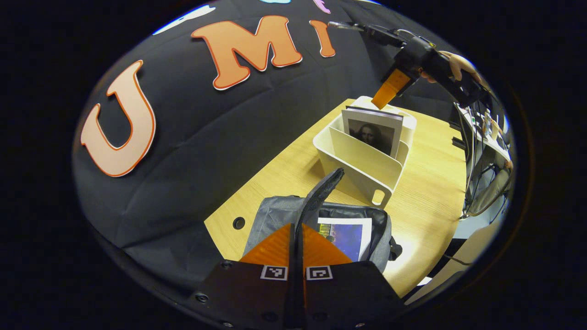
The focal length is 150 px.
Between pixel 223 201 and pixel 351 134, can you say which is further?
pixel 223 201

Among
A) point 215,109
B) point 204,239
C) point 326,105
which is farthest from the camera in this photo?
point 326,105

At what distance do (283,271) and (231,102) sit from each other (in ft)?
1.48

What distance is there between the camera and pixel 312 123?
74.8cm

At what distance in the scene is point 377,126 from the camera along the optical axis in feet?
1.03

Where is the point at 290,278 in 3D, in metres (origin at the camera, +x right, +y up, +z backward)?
(-0.001, -0.068, -0.057)

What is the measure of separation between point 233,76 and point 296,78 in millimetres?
279

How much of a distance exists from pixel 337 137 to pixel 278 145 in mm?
302

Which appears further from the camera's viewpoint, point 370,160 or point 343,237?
point 370,160

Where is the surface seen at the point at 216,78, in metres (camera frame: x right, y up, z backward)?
(-0.206, 0.272, -0.284)

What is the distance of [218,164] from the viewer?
46.0cm

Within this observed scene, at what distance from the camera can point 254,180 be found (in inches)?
24.25

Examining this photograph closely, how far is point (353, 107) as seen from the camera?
1.119ft

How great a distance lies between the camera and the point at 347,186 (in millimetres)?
403

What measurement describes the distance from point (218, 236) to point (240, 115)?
1.680ft

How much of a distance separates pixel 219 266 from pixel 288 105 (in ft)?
1.98

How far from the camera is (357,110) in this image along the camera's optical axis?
0.33 meters

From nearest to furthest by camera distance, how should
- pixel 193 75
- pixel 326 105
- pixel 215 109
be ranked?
pixel 193 75
pixel 215 109
pixel 326 105

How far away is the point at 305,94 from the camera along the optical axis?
58.1cm

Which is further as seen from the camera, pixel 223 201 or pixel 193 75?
pixel 223 201

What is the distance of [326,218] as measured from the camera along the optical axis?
14.26 inches

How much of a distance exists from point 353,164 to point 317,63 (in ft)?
1.78

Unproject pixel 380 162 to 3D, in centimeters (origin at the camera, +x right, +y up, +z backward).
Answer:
(24.7, 1.5, -35.9)
